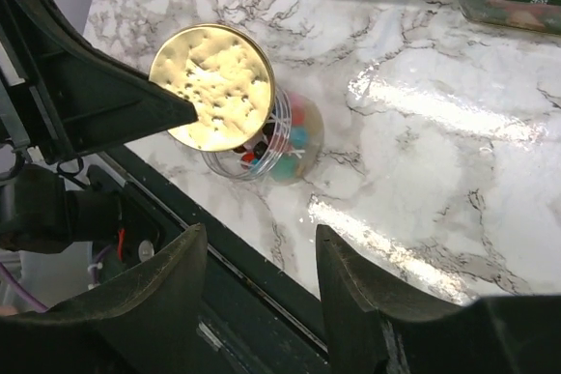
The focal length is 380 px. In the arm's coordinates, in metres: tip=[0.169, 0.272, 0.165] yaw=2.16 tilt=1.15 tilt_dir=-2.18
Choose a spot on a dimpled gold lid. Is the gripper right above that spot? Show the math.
Dimpled gold lid: at (210, 65)
Where the gripper would land: (401, 236)
Gap right in the picture ≈ -0.077 m
Gap up in the picture ≈ 0.109 m
Picture right, in the arm's axes = (cos(yaw), sin(yaw)) = (cos(2.16), sin(2.16)) = (-0.556, 0.831)
Picture up, in the arm's axes = (-sin(yaw), cos(yaw)) = (-0.831, -0.556)
Move = gap right · picture right + gap up · picture up = -0.077 · (-0.556, 0.831) + 0.109 · (-0.831, -0.556) = (-0.048, -0.125) m
Target = tip + move = (0.169, 0.272) + (-0.048, -0.125) = (0.121, 0.147) m
Distance to move = √((-0.048)² + (-0.125)²) = 0.134 m
Lined up (within 0.02 m)? 0.134 ≥ 0.02, so no
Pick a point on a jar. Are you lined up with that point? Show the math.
Jar: at (255, 130)
Where the gripper would land: (401, 236)
Gap right in the picture ≈ -0.064 m
Gap up in the picture ≈ 0.069 m
Picture right, in the arm's axes = (cos(yaw), sin(yaw)) = (cos(2.16), sin(2.16)) = (-0.556, 0.831)
Picture up, in the arm's axes = (-sin(yaw), cos(yaw)) = (-0.831, -0.556)
Move = gap right · picture right + gap up · picture up = -0.064 · (-0.556, 0.831) + 0.069 · (-0.831, -0.556) = (-0.022, -0.092) m
Target = tip + move = (0.169, 0.272) + (-0.022, -0.092) = (0.147, 0.180) m
Distance to move = √((-0.022)² + (-0.092)²) = 0.095 m
Lined up (within 0.02 m)? 0.095 ≥ 0.02, so no
